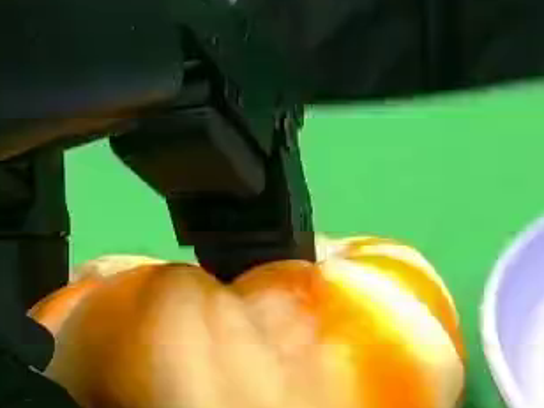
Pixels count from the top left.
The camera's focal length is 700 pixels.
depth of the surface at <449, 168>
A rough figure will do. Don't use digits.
three hundred eighteen millimetres
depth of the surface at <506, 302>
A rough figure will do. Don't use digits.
one hundred sixty-three millimetres
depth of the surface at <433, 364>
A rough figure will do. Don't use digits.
one hundred thirty millimetres
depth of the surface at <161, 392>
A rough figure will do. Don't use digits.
one hundred ten millimetres
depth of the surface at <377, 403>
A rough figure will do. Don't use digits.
one hundred twenty-two millimetres
